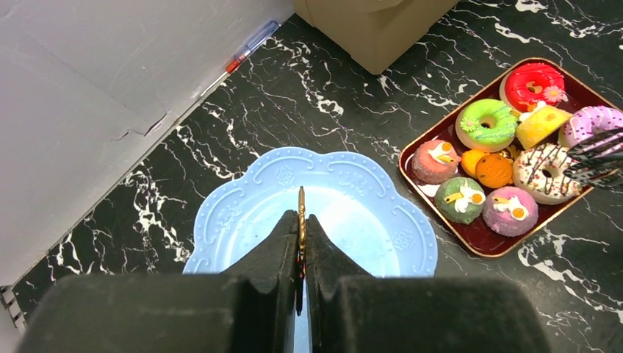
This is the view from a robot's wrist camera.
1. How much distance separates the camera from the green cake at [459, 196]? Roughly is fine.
From the viewpoint of this photo, the green cake at [459, 196] is 14 inches away.
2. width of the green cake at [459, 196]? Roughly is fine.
The true width of the green cake at [459, 196] is 2 inches.
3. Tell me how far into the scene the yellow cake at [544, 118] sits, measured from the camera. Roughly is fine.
The estimated depth of the yellow cake at [544, 118] from the camera is 14 inches.
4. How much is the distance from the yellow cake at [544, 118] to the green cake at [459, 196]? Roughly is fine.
The segment joining the yellow cake at [544, 118] and the green cake at [459, 196] has a length of 5 inches.
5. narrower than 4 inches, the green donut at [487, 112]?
yes
